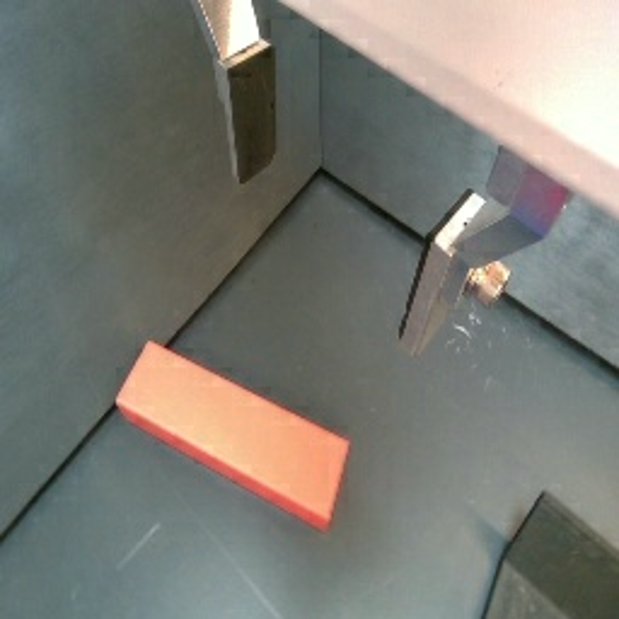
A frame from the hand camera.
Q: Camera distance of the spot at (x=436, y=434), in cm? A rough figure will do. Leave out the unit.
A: 27
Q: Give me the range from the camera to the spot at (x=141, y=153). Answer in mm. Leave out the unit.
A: 272
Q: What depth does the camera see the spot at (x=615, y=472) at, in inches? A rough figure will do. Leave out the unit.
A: 10
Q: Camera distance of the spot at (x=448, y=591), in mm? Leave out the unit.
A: 226
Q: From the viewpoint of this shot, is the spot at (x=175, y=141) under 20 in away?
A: Yes
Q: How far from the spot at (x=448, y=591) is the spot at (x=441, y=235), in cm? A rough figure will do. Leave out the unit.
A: 19
